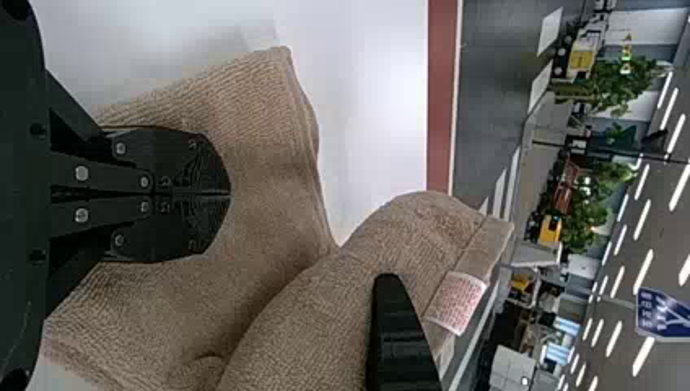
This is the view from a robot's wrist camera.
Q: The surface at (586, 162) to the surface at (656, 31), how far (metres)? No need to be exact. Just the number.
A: 4.4
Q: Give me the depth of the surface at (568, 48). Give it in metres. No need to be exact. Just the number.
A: 7.3
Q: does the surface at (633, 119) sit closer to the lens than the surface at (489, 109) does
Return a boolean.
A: False
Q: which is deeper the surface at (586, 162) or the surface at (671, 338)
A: surface at (586, 162)
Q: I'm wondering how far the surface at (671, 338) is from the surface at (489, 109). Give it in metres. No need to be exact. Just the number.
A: 2.5
